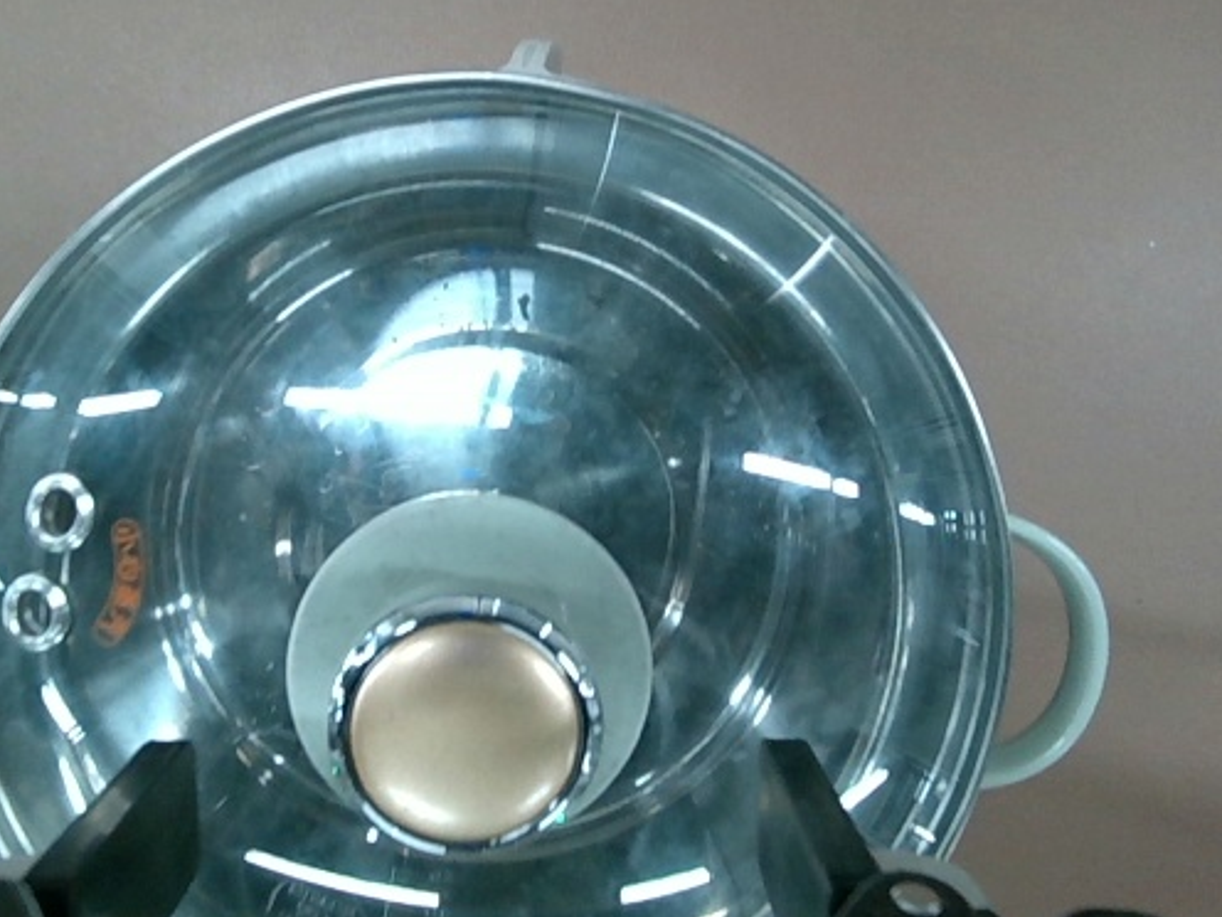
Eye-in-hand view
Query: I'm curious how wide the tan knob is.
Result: 3.8 cm.
